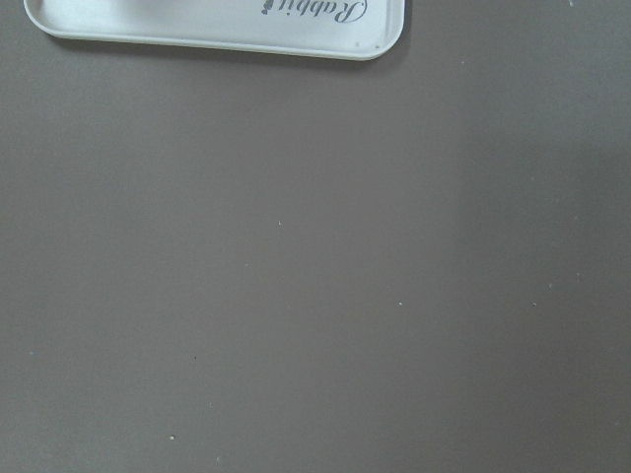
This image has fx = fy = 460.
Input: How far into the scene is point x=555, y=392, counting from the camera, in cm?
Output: About 35.7 centimeters.
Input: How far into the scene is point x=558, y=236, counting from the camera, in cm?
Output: About 37.0 centimeters.
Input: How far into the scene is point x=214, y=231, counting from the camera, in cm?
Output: About 36.1 centimeters.
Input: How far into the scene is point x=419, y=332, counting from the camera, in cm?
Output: About 35.8 centimeters.
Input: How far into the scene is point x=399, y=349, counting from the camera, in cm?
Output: About 35.7 centimeters.
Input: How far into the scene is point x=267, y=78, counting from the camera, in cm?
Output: About 37.5 centimeters.
